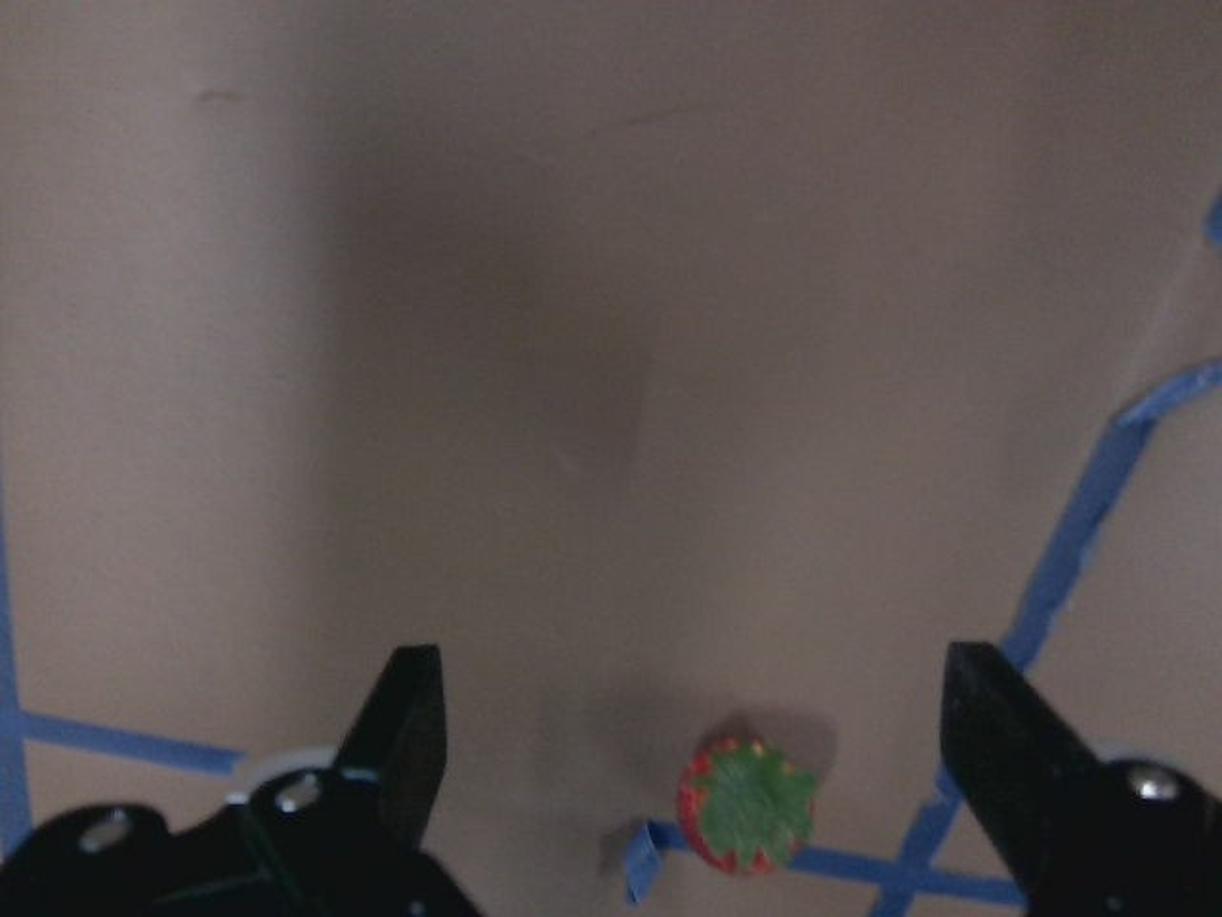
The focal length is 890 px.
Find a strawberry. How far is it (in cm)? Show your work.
Position in the image: (745, 801)
Endpoints: (676, 803), (812, 809)
Apparent span = √((812 − 676)² + (809 − 803)²) = 136 px
Real span ≈ 3.1 cm
Depth = focal length × real span / apparent span = 890 × 3.1 / 136 = 20.3 cm
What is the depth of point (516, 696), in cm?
21.7
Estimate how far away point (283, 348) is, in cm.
18.3
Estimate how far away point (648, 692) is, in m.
0.215
